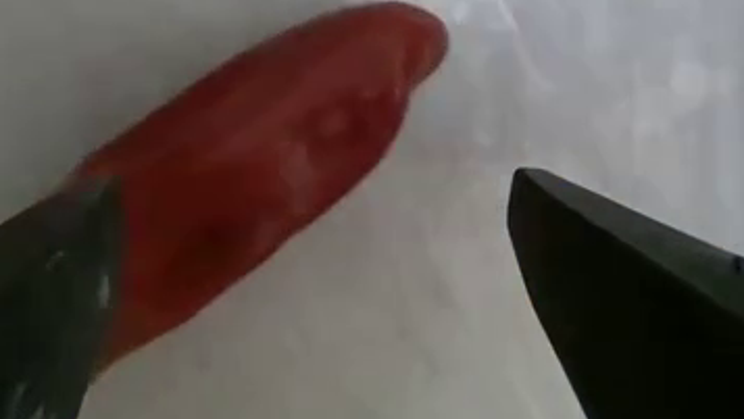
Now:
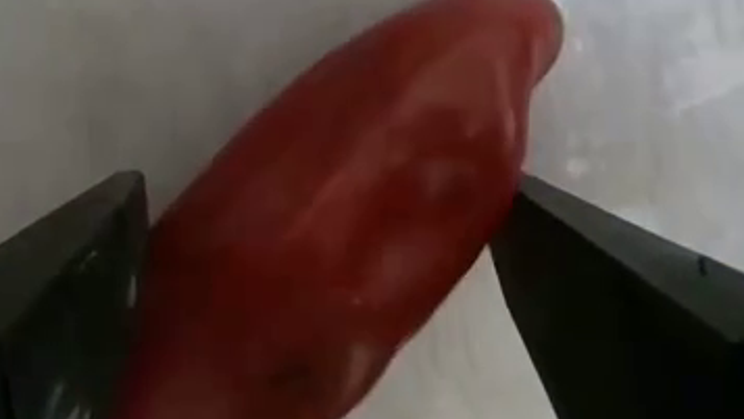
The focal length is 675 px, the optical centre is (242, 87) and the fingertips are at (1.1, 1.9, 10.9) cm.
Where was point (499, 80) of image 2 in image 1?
[396, 68]
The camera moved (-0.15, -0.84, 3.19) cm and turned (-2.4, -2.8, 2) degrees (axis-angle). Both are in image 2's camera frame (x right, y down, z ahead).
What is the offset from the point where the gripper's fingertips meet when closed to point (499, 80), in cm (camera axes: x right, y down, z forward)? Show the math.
Match in image 1: (396, 68)
Lens distortion: small
With the camera's turn undone = (396, 68) rotated by (2.4, 2.8, -2) degrees = (430, 33)
Parallax in x = 430 - 499 = -69 px
Pixels from centre = 430 - 242 = 188 px
Depth = (focal length * move right - pixels from centre * move ahead) / parallax = (675 * (-0.15) - 188 * 3.19) / (-69) = (-101.25 - 599.72) / (-69) = -700.97 / (-69) = 10.2 cm
Right of the camera = (x - centre x) * depth / focal length = (499 - 242) * 10.2 / 675 = 3.9 cm
Down from the camera = (y - centre y) * depth / focal length = (80 - 87) * 10.2 / 675 = -0.1 cm
Offset = (right, down, depth) - fingertips = (3.9, -0.1, 10.2) - (1.1, 1.9, 10.9) = (2.8, -2.0, -0.7) cm
Between the fingers? no
